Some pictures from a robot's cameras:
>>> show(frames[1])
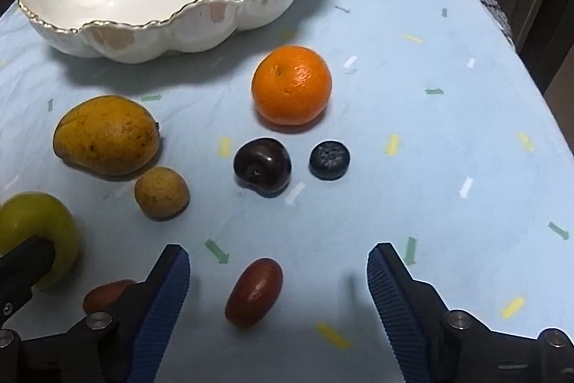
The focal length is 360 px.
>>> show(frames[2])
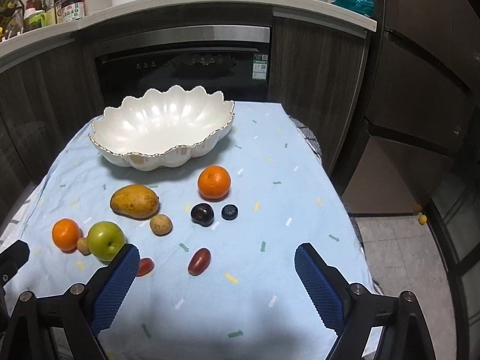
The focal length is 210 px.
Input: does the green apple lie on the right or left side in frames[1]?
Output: left
